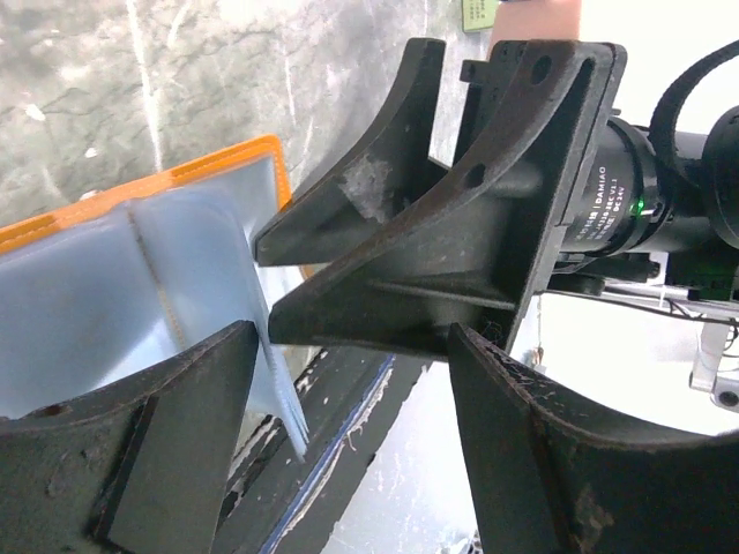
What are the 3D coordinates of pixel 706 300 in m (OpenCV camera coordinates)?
(0.178, 0.011, 0.236)

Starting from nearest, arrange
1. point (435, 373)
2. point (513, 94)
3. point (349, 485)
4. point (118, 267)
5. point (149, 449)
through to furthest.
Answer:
point (149, 449)
point (513, 94)
point (118, 267)
point (349, 485)
point (435, 373)

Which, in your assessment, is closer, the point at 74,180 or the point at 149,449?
the point at 149,449

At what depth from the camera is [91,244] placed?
148 millimetres

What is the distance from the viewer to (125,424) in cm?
7.1

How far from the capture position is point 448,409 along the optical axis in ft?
1.52

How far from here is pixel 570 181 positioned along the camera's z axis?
12.9 cm

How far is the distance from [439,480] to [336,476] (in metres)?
0.22

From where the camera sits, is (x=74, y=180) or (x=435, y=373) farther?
(x=435, y=373)

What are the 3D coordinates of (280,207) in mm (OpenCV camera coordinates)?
(-43, -36, 221)

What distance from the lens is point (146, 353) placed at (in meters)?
0.17

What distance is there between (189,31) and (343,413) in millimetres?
225

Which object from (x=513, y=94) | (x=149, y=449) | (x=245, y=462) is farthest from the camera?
(x=245, y=462)

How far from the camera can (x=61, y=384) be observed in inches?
5.65

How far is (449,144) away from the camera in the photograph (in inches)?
14.98

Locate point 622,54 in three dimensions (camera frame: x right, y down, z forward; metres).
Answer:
(0.066, -0.058, 0.115)

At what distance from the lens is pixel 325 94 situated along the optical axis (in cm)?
24.0

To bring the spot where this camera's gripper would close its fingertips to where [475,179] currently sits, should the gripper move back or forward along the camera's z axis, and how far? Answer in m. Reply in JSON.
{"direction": "back", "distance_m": 0.018}

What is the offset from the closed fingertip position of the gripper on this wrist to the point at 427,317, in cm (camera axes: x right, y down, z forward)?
(1.9, -0.6, 0.4)

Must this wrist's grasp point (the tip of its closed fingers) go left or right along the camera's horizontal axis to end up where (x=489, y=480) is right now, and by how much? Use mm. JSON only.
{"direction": "right", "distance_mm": 25}

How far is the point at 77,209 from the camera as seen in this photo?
0.14 meters

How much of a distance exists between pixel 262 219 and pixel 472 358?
13.2 centimetres

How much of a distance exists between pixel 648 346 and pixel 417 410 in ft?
2.34

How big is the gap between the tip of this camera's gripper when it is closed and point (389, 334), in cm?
0.6

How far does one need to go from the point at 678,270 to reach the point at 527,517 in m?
0.21

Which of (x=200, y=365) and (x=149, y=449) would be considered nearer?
(x=149, y=449)
